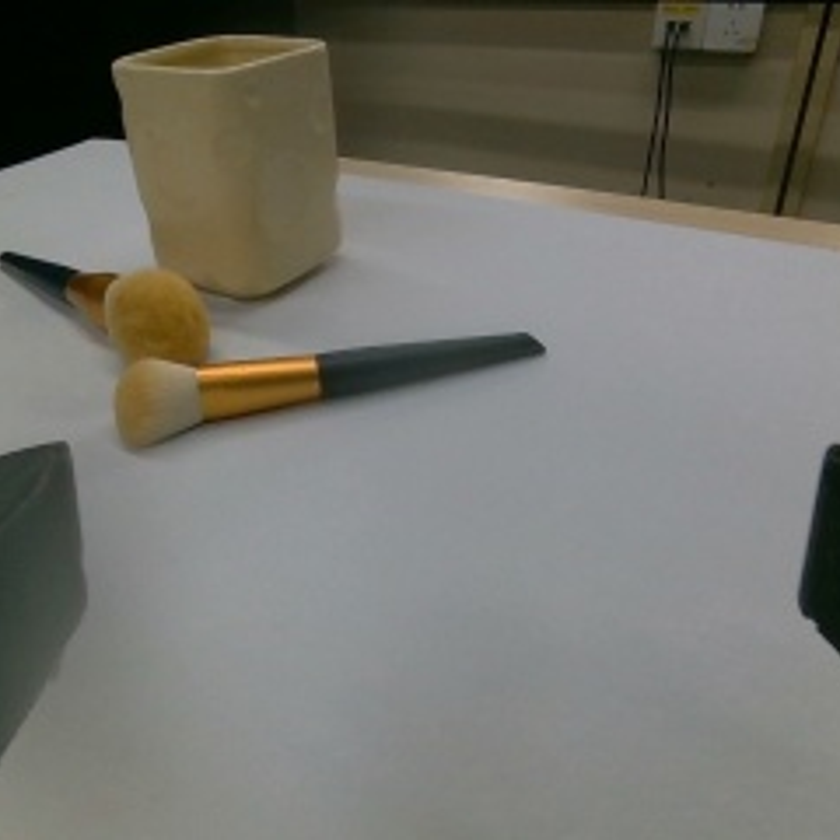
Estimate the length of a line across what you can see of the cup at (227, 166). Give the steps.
Actual span ≈ 9.3 cm
Edges: (138, 177), (333, 155)
Span in the image = sqrt((333 - 138)^2 + (177 - 155)^2) = 196 px
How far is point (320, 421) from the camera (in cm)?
28.7
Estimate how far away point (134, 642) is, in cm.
20.5
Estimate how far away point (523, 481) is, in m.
0.250
